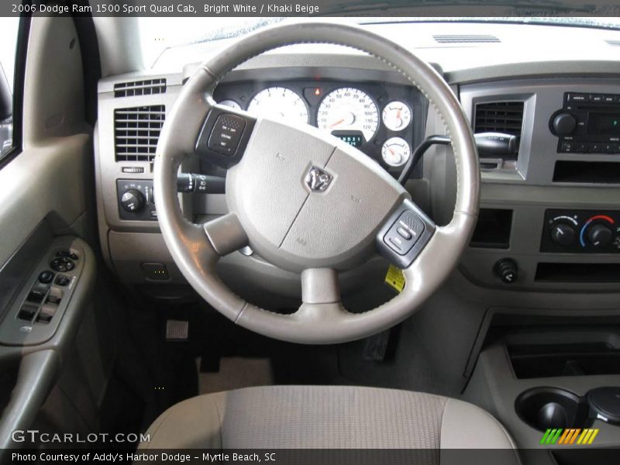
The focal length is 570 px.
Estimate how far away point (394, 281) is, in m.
1.050
